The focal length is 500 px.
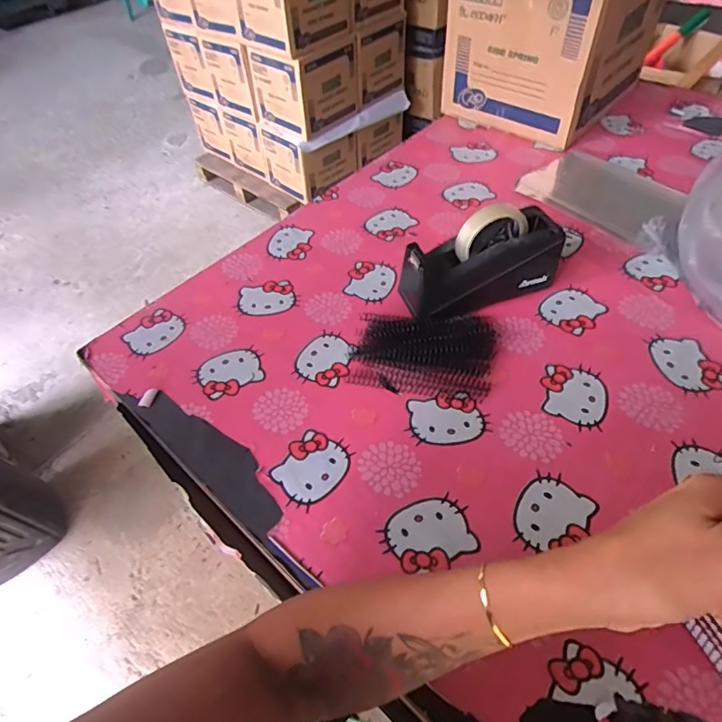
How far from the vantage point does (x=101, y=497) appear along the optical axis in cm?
154.3

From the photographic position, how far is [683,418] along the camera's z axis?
1.864 ft

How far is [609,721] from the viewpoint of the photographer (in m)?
0.396

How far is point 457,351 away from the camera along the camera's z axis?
0.633 metres

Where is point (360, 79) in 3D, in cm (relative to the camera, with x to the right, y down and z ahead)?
(-0.3, -126.4, 225.4)

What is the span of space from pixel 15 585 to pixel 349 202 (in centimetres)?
141.2

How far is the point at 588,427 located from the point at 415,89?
2.531 m

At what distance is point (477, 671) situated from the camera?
0.418 m

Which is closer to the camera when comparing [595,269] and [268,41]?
[595,269]

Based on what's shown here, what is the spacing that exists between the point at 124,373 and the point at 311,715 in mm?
484

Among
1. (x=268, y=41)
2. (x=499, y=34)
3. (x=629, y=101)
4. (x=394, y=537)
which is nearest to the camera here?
(x=394, y=537)

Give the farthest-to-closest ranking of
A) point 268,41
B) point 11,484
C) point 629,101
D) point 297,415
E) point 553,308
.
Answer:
point 268,41 > point 11,484 > point 629,101 > point 553,308 > point 297,415

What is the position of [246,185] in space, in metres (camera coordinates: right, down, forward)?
(-0.628, -0.964, 2.734)

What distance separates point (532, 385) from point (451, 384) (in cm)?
9.5

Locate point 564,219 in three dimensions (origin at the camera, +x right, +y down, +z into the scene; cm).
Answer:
(33.0, -23.0, 82.5)

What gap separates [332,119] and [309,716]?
230.6 cm

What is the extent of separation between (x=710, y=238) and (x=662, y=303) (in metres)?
0.105

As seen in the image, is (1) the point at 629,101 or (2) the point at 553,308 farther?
(1) the point at 629,101

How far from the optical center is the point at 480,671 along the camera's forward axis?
1.373 feet

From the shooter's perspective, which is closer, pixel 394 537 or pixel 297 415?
pixel 394 537

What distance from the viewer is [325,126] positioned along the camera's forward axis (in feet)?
7.233

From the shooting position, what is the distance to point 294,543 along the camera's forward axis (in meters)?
0.498

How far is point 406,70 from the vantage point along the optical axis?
2.511 m
